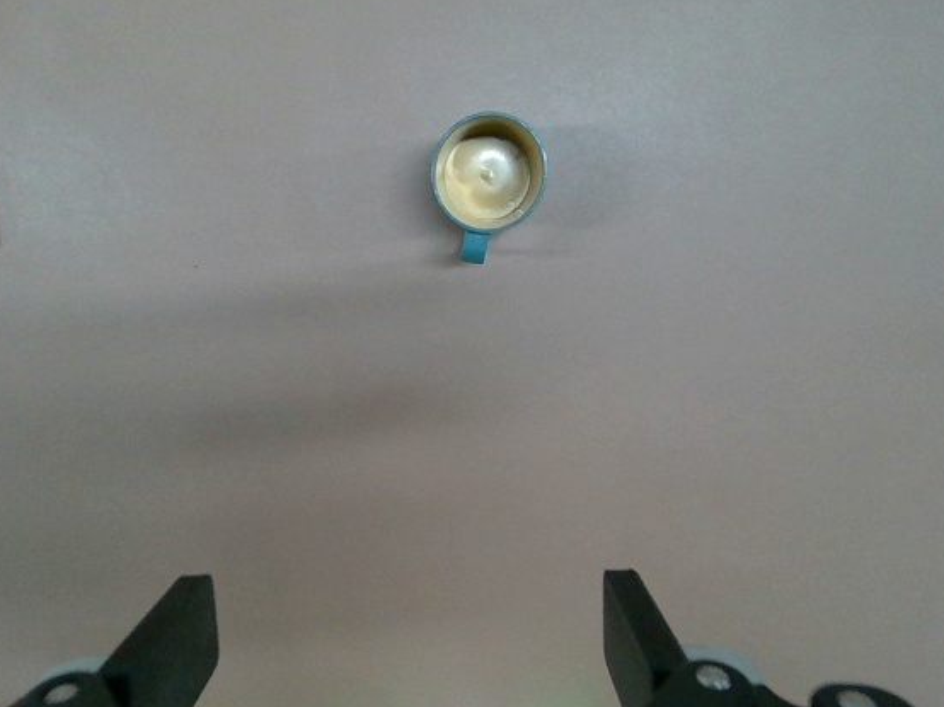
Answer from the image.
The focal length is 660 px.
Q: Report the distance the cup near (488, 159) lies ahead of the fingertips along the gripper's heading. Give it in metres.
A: approx. 0.406 m
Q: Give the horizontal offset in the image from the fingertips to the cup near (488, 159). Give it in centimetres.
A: right by 4.2 cm
